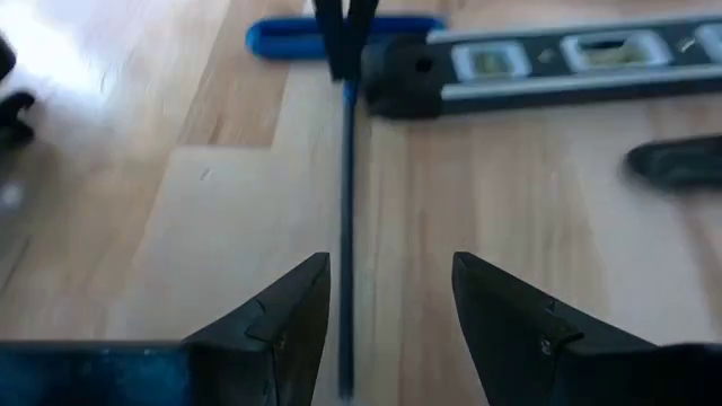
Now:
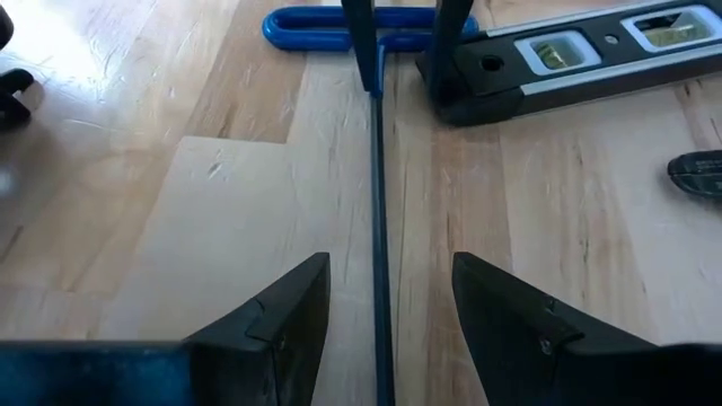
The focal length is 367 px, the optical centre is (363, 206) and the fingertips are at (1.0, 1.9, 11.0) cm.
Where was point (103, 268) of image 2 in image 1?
[106, 273]
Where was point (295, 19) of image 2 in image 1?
[275, 30]
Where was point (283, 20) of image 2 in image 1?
[265, 31]
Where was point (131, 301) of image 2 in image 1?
[133, 303]
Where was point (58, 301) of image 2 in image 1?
[66, 305]
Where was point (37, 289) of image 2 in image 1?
[47, 294]
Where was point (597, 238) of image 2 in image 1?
[560, 227]
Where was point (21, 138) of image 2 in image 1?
[26, 154]
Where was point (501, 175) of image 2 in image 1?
[469, 171]
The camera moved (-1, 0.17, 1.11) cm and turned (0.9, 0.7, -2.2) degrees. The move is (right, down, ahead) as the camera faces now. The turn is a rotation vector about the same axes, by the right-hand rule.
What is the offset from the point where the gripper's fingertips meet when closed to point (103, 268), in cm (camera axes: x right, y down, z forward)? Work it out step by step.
Same point in image 1: (106, 273)
Lens distortion: small
With the camera's turn undone = (106, 273) rotated by (-0.9, -0.7, 2.2) degrees = (96, 269)
Parallax in x = 96 - 103 = -7 px, too small to triangulate
Estimated depth: about 12.4 cm
Right of the camera: about -8.9 cm
Down from the camera: about 2.2 cm
Offset = (right, down, depth) - fingertips = (-8.9, 2.2, 12.4) - (1.0, 1.9, 11.0) = (-9.9, 0.3, 1.4) cm
If I closed now, would that point be between the fingertips? no
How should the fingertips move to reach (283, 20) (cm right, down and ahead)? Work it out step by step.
Same point in image 1: (265, 31)
Lens distortion: small
With the camera's turn undone = (265, 31) rotated by (-0.9, -0.7, 2.2) degrees = (268, 34)
Parallax in x = 268 - 283 = -15 px
Pixels from centre = 268 - 363 = -95 px
Depth = (focal length * move right - pixels from centre * move ahead) / parallax = (367 * (-1) - (-95) * 1.11) / (-15) = (-367 - (-105.45)) / (-15) = -261.55 / (-15) = 17.4 cm
Right of the camera = (x - centre x) * depth / focal length = (283 - 363) * 17.4 / 367 = -3.8 cm
Down from the camera = (y - centre y) * depth / focal length = (20 - 206) * 17.4 / 367 = -8.8 cm
Offset = (right, down, depth) - fingertips = (-3.8, -8.8, 17.4) - (1.0, 1.9, 11.0) = (-4.8, -10.7, 6.4) cm
If I closed now, would that point be between the fingertips? no
